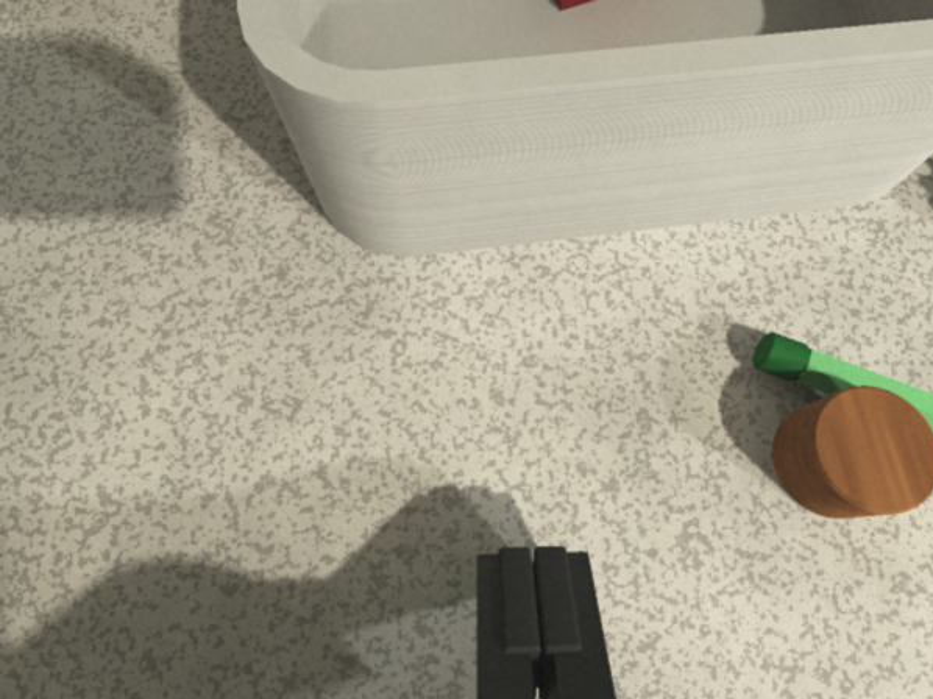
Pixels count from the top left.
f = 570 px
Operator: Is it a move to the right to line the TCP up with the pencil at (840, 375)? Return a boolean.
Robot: true
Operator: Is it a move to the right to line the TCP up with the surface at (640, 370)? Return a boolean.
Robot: true
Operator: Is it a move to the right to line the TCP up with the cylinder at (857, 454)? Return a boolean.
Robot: true
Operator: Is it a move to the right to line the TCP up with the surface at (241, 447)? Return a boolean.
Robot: false
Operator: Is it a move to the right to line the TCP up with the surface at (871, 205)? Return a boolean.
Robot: true
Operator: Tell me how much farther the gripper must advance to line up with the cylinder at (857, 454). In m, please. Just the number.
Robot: 0.016
